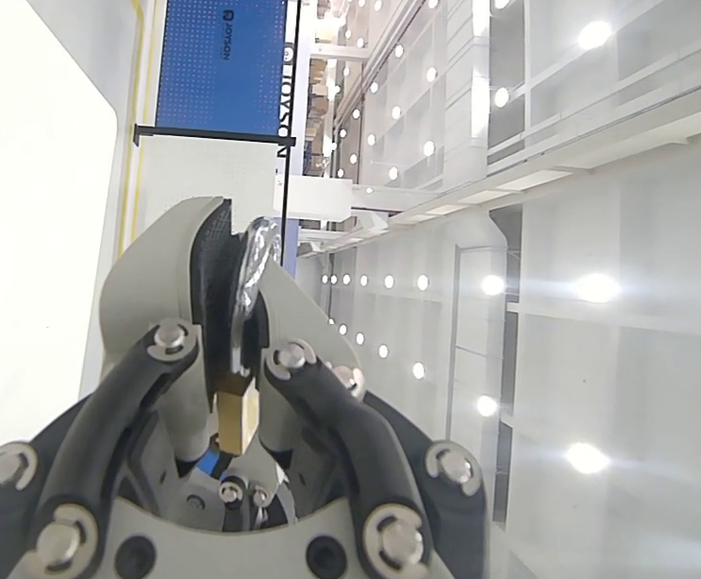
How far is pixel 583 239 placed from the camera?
5.97 m

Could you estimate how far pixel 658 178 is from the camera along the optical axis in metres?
5.32

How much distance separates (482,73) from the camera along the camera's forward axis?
6.62 m

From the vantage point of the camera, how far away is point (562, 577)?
601.8 centimetres

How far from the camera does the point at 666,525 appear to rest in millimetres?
5096

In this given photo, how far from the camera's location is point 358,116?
28.533ft

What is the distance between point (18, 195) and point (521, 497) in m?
7.17

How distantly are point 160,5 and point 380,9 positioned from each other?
6477 mm

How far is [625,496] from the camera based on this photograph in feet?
17.88

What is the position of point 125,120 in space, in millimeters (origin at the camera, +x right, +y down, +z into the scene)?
(-1402, -1068, 2558)

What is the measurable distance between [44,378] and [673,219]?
19.558 ft

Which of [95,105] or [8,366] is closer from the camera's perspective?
[8,366]

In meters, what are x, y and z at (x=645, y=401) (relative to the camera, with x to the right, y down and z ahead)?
(2.925, 1.114, 5.284)

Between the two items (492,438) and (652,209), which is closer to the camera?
(652,209)

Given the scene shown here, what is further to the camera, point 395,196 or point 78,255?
point 395,196

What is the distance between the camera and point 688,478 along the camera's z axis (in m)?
4.95

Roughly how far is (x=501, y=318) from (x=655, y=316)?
1899 mm

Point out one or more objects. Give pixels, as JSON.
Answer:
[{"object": "silver shackle", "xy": [256, 273]}]
